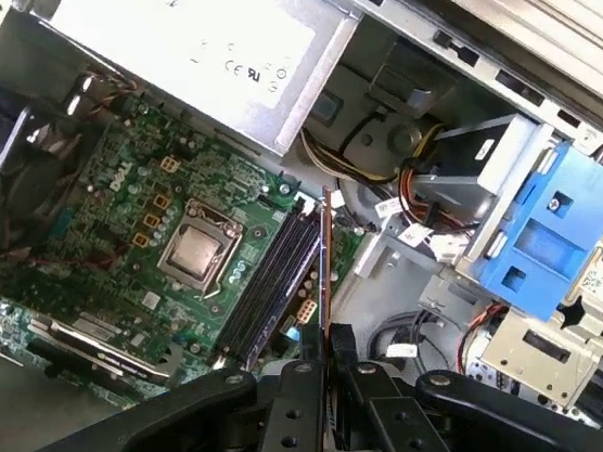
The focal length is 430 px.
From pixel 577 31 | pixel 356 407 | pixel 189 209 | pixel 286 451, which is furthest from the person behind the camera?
pixel 189 209

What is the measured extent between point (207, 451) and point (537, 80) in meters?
0.211

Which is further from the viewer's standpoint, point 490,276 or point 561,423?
point 490,276

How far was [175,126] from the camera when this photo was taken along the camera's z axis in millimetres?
347

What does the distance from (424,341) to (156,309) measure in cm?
24.2

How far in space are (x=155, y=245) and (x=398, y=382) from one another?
27.7 cm

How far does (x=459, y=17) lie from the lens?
0.199 meters

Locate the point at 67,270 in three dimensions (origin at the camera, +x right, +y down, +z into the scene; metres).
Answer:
(-0.197, 0.037, 0.355)

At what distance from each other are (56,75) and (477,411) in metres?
0.279

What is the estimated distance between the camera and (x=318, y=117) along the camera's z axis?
362 millimetres

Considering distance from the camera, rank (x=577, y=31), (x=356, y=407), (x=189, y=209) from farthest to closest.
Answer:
(x=189, y=209) > (x=577, y=31) > (x=356, y=407)

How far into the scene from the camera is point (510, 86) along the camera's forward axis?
8.36 inches

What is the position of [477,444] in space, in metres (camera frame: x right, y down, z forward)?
(0.040, 0.050, 0.099)

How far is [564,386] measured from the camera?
0.235 m

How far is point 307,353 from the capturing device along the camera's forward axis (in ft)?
0.463

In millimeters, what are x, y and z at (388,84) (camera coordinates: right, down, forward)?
(44, -72, 217)

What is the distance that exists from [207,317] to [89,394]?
125mm

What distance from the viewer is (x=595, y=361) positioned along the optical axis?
0.770 ft

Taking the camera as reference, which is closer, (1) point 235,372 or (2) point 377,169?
(1) point 235,372

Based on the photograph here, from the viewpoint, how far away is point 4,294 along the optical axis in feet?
0.937

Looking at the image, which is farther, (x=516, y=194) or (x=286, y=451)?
(x=516, y=194)

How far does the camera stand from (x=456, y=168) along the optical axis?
257 millimetres

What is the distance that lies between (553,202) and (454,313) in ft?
0.464
